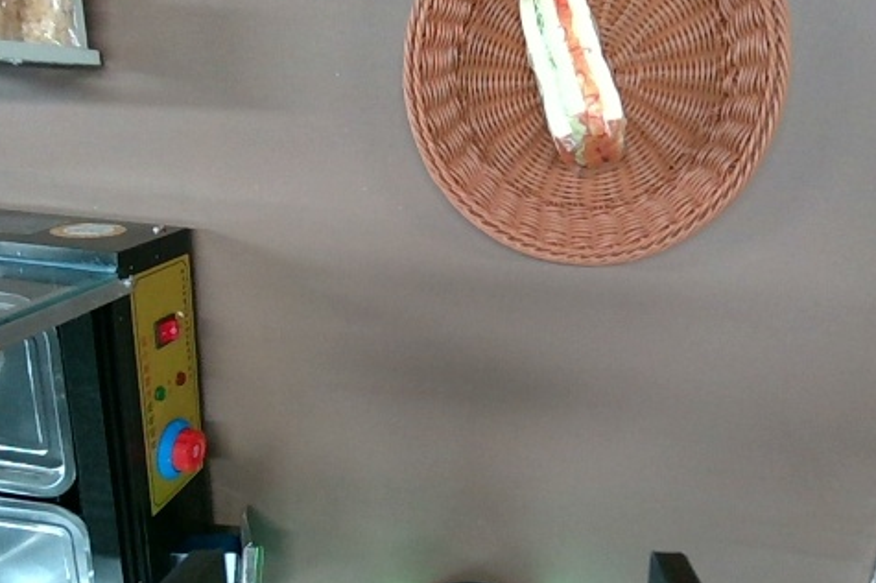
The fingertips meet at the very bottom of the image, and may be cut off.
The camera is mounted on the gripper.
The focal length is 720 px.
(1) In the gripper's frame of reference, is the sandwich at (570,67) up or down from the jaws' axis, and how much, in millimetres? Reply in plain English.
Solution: The gripper's vertical error to the sandwich at (570,67), expressed in its own frame, is 182 millimetres up.
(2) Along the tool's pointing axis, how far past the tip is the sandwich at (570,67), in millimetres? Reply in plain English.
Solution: Projected onto the approach axis, the distance from the fingertips to the sandwich at (570,67) comes to 379 millimetres.
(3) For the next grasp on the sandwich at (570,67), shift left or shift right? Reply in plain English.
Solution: Relative to the gripper, the sandwich at (570,67) is on the right.
